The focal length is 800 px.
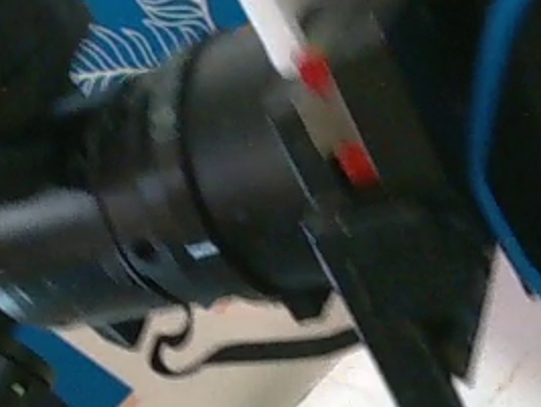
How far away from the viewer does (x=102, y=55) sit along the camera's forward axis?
2.563ft

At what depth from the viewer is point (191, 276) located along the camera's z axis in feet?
0.551

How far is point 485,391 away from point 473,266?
630 mm

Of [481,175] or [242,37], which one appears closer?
[481,175]

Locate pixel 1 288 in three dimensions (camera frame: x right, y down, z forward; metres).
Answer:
(-0.069, 0.022, 0.197)

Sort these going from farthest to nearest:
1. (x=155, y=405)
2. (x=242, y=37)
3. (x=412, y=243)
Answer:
1. (x=155, y=405)
2. (x=242, y=37)
3. (x=412, y=243)

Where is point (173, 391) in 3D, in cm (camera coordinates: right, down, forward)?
(-11.2, 21.7, 90.3)

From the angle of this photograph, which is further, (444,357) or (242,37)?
(242,37)

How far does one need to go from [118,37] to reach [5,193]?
637 millimetres

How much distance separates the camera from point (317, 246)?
12.0 centimetres

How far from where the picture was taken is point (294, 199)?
0.147 m

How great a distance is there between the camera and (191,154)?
0.515 feet

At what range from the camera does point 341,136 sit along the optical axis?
0.374 ft

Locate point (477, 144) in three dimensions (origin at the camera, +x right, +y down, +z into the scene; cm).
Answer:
(3.0, -0.8, 11.9)

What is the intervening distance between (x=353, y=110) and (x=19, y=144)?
3.37 inches

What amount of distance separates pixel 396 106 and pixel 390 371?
46mm

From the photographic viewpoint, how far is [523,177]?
0.133 metres

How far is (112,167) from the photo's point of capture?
0.549ft

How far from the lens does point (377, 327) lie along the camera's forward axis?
0.124 metres

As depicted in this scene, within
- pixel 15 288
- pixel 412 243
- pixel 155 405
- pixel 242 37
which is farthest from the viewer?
pixel 155 405

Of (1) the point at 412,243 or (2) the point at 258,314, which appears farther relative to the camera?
(2) the point at 258,314

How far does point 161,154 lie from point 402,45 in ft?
0.224

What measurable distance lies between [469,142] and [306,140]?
23mm
